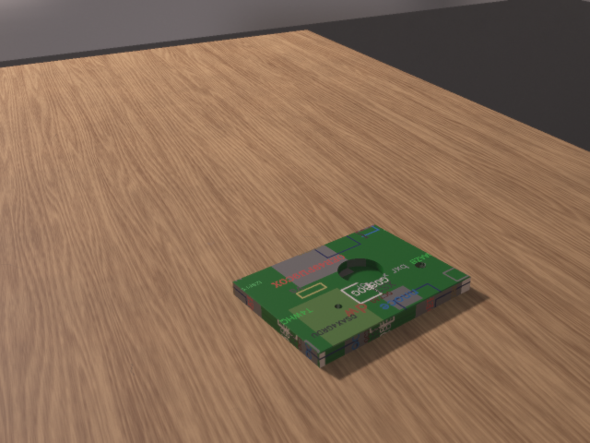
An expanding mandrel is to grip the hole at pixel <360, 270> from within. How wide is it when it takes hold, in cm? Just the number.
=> 2.7
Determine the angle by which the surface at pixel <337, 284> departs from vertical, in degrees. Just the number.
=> 90
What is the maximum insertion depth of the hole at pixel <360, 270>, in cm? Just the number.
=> 0.5
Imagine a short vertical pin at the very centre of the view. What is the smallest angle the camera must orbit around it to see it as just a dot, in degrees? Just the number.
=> 62
